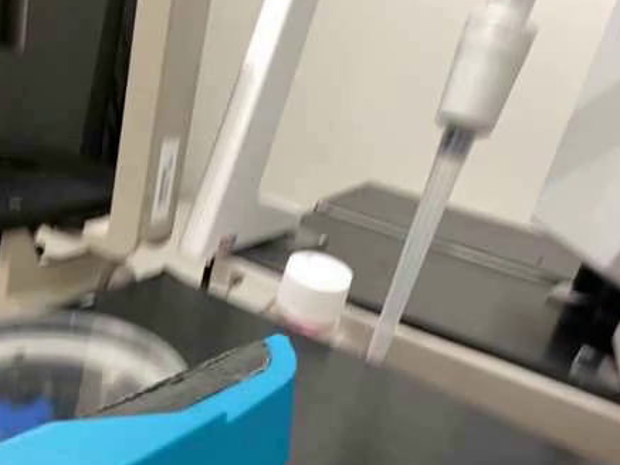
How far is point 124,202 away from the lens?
37.3cm

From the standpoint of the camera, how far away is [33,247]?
1.218 ft

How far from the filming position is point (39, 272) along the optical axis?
0.380 metres

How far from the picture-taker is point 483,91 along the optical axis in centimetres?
33.7

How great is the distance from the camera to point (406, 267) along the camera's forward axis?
1.184 feet

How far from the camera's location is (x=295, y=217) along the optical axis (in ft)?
1.716

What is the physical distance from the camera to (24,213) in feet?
1.179

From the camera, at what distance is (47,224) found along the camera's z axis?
37.8cm

